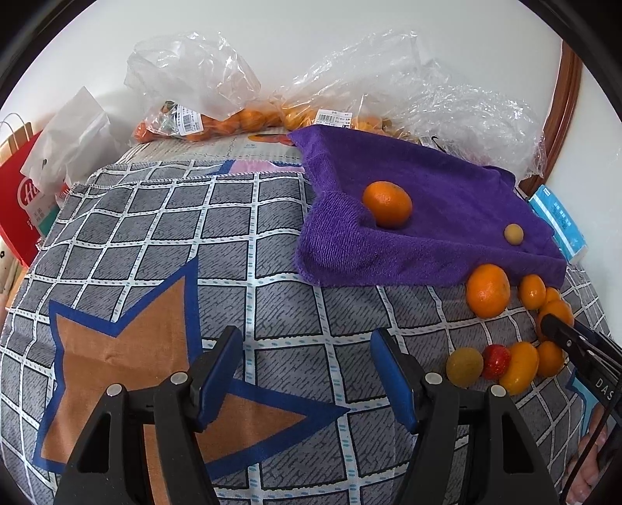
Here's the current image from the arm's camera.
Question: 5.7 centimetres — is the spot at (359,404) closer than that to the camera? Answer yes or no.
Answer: No

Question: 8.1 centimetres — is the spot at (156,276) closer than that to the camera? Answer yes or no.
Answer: No

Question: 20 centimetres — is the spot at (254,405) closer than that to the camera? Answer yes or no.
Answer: Yes

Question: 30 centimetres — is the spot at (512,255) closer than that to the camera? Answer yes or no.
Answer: Yes

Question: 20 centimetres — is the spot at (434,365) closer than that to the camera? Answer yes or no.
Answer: Yes

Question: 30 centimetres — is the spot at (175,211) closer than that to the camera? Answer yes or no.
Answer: Yes

